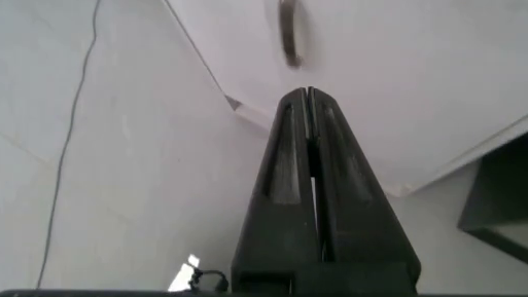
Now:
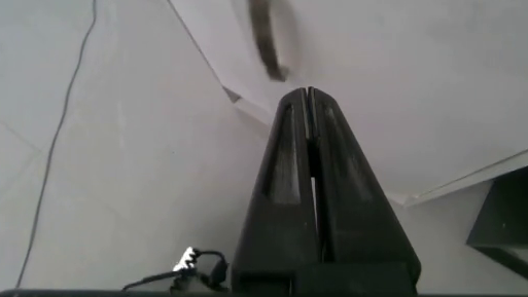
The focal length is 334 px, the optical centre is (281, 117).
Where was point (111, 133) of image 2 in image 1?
[118, 144]
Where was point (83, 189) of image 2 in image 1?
[94, 199]
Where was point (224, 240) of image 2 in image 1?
[232, 239]
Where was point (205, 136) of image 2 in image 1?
[208, 142]
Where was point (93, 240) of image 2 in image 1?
[106, 247]
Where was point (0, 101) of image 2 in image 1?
[7, 118]
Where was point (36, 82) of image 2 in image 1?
[41, 99]
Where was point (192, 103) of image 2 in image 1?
[195, 111]
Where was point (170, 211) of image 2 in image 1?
[179, 214]
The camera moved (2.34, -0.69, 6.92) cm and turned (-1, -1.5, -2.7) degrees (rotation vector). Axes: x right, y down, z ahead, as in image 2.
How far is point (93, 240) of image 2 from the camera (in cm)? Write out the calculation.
Match in image 1: (106, 247)
Lens distortion: small
Without the rotation = (106, 247) rotated by (1, 1.5, 2.7) degrees = (112, 231)
Disparity in x = 112 - 93 = 19 px
Pixels from centre = 112 - 281 = -169 px
Depth = (focal length * move right - pixels from centre * move ahead) / disparity = (334 * 2.34 - (-169) * 6.92) / 19 = (781.56 - (-1169.48)) / 19 = 1951.04 / 19 = 102.7 cm
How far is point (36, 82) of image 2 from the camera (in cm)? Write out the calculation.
Match in image 1: (41, 99)
Lens distortion: small
Without the rotation = (41, 99) rotated by (1, 1.5, 2.7) degrees = (55, 83)
Disparity in x = 55 - 36 = 19 px
Pixels from centre = 55 - 281 = -226 px
Depth = (focal length * move right - pixels from centre * move ahead) / disparity = (334 * 2.34 - (-226) * 6.92) / 19 = (781.56 - (-1563.92)) / 19 = 2345.48 / 19 = 123.4 cm
